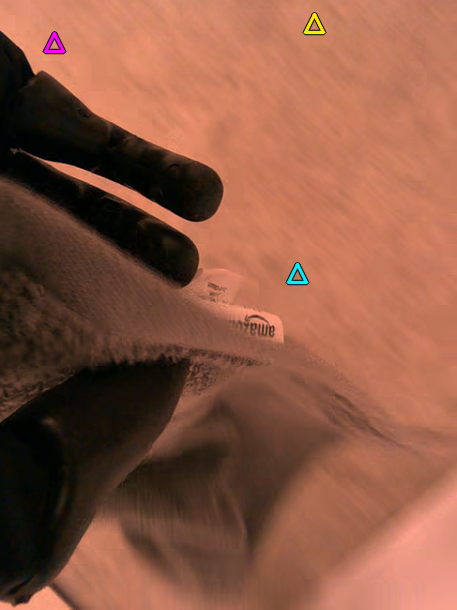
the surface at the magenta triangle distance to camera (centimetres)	58
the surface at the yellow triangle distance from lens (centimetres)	48
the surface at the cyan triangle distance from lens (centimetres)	54
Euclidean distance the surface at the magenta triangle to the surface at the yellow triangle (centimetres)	40
